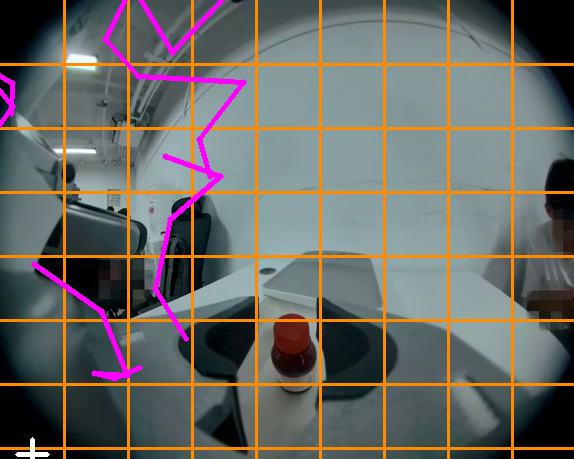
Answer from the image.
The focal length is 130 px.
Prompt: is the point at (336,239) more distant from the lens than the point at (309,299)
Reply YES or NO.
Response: YES

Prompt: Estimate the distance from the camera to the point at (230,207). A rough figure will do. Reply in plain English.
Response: The camera is 0.72 meters from the point at (230,207).

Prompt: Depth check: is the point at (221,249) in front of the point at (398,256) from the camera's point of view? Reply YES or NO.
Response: NO

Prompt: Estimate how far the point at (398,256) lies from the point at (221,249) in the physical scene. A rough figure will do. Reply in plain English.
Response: About 0.91 meters apart.

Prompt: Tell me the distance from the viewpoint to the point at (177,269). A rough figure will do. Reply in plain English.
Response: It's 0.65 meters away.

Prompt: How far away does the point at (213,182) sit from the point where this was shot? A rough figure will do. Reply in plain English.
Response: 0.78 meters or so.

